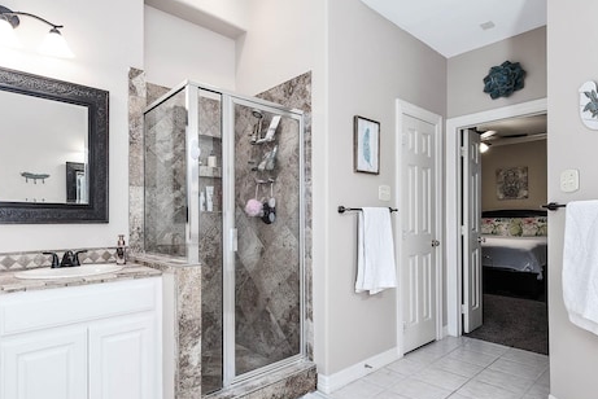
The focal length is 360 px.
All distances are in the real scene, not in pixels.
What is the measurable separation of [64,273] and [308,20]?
2246 mm

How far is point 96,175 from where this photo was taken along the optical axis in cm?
203

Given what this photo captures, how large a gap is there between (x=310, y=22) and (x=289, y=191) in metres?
1.17

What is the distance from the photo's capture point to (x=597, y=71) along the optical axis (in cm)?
202

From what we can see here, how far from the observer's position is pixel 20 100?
1.80 m

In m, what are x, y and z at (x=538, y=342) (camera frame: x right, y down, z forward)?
(2.15, 1.32, 3.46)

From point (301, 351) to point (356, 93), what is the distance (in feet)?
6.20

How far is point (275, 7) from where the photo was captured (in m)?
2.83

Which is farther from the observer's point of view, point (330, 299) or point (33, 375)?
point (330, 299)

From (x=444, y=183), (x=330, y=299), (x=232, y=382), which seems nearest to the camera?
(x=232, y=382)

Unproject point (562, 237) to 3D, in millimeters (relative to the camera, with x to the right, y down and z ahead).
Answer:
(1442, 226, 2176)

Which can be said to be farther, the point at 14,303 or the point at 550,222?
the point at 550,222

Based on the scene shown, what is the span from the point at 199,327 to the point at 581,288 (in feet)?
6.27

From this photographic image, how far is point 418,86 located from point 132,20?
238cm

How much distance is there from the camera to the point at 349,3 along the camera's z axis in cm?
269

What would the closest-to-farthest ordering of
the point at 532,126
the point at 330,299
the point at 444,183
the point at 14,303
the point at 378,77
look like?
the point at 14,303
the point at 330,299
the point at 378,77
the point at 444,183
the point at 532,126

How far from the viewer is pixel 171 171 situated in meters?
2.11

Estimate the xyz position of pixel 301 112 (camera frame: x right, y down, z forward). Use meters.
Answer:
(0.00, -0.60, 2.55)

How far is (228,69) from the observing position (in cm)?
313

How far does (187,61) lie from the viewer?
2818 millimetres

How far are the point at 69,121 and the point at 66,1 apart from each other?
2.34 ft

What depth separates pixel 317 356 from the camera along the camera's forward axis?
94.6 inches

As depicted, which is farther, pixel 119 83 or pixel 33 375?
pixel 119 83
